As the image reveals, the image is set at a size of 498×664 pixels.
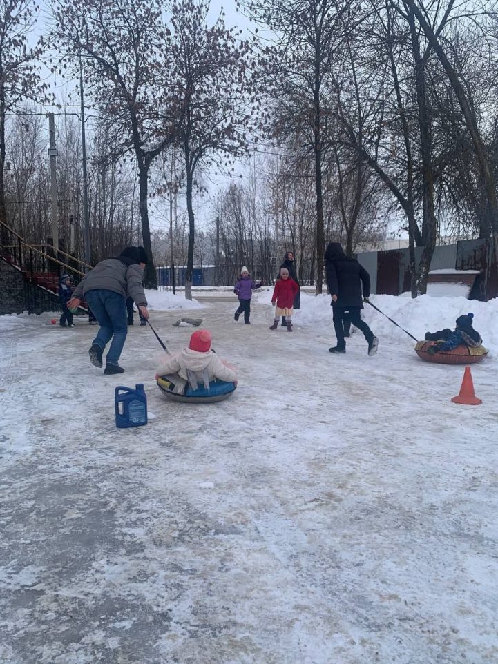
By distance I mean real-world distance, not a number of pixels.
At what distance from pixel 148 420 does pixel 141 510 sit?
203 centimetres

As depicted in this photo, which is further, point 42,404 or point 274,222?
point 274,222

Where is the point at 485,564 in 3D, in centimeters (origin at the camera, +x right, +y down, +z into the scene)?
(116, 114, 265)

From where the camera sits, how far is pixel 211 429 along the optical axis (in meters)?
4.95

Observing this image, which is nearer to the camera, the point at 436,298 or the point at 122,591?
the point at 122,591

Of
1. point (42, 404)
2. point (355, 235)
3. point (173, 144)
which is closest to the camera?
point (42, 404)

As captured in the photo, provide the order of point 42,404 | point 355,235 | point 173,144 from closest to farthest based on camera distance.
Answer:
point 42,404 < point 173,144 < point 355,235

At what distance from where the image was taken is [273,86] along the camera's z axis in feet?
58.4

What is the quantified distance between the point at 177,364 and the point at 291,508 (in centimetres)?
278

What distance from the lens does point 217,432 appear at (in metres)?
4.86

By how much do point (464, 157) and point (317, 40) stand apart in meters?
4.88

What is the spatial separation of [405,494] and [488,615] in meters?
1.23

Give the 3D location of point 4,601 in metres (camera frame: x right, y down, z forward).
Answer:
(-1.06, 1.17, 2.36)

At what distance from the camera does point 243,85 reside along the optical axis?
895 inches

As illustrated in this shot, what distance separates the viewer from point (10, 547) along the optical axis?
2822mm

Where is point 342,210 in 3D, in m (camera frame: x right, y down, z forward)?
(4.17, -5.44, 24.41)

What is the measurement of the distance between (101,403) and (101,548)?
3.20 metres

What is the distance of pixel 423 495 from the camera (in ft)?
11.4

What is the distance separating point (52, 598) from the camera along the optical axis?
2388 millimetres

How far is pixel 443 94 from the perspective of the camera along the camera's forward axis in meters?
14.3

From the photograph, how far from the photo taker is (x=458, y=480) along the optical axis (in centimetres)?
371

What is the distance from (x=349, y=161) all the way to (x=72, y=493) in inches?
669
